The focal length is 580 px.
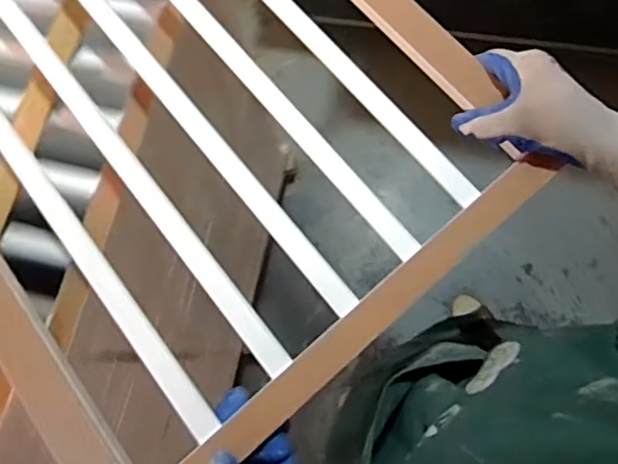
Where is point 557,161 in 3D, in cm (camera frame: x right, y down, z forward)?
(20.9, -6.2, 48.5)

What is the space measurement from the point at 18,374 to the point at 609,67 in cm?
150.9

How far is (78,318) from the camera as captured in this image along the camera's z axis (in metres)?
0.595

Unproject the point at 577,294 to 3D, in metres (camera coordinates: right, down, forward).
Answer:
(0.677, 0.145, 1.512)

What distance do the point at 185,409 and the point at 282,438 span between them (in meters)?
0.077

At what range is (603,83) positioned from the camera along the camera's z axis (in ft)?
4.940

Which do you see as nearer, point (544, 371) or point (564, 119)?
point (544, 371)

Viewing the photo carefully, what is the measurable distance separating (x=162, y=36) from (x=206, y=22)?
111mm

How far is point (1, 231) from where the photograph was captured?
1.930 ft

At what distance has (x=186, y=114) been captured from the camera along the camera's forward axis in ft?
1.706

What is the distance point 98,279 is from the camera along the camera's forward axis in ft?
1.610

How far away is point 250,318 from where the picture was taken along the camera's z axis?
0.484 m

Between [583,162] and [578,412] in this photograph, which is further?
[583,162]

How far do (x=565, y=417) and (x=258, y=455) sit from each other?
0.240 m

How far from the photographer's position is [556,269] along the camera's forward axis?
1.516 metres

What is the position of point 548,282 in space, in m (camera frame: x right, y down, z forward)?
(0.610, 0.116, 1.524)

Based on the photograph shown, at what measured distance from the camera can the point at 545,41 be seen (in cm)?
149.1

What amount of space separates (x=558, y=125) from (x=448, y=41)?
0.125 m

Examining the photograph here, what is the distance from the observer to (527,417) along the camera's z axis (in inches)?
12.99

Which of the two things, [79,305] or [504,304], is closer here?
[79,305]

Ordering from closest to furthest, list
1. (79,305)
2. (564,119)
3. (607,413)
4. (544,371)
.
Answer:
(607,413), (544,371), (564,119), (79,305)

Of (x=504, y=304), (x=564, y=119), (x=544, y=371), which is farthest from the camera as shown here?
(x=504, y=304)

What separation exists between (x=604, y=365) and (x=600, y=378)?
0.011 meters
